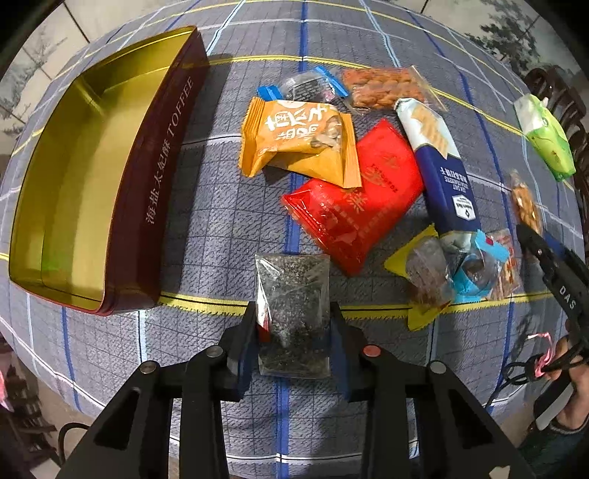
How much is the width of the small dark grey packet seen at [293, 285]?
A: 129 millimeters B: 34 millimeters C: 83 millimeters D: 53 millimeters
B
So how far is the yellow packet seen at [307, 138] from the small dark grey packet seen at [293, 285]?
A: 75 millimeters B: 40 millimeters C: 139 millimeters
A
